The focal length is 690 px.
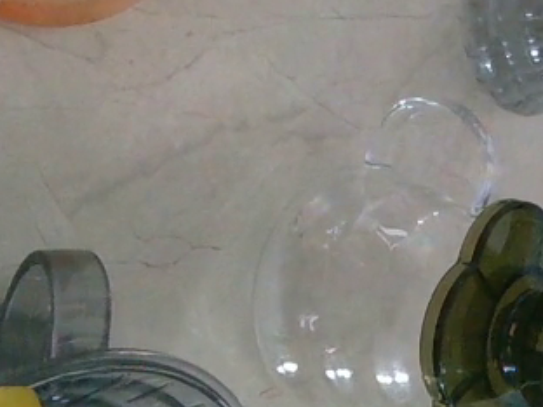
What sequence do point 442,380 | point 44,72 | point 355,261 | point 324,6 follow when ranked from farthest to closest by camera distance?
point 355,261 > point 324,6 > point 44,72 > point 442,380

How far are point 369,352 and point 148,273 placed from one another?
124mm

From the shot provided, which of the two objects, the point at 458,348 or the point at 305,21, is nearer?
the point at 458,348

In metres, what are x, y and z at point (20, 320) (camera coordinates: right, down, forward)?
(-0.064, 0.030, 0.188)

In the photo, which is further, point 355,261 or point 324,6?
point 355,261

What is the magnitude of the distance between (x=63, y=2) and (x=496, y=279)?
0.17m

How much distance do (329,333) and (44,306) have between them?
152mm

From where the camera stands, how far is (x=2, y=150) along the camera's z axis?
0.22 m

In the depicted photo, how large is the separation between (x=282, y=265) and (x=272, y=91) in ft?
0.24

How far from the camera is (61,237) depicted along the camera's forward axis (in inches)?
9.27

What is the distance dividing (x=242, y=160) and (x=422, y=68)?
11.4 centimetres

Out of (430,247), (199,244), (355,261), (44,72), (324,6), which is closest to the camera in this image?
(44,72)

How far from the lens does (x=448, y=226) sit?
13.90 inches

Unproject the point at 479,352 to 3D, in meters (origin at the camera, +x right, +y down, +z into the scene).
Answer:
(0.066, 0.047, 0.212)

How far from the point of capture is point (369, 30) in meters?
0.31

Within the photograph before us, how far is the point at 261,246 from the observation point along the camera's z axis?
0.28m

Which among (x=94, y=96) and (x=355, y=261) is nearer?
(x=94, y=96)

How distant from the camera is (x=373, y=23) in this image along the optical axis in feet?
1.01

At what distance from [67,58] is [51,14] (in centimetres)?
1.4

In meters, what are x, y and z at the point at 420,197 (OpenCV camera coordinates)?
(0.075, -0.003, 0.339)

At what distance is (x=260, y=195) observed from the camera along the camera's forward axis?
0.921 feet

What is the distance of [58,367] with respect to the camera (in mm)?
154

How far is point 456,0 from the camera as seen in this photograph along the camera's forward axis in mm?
342
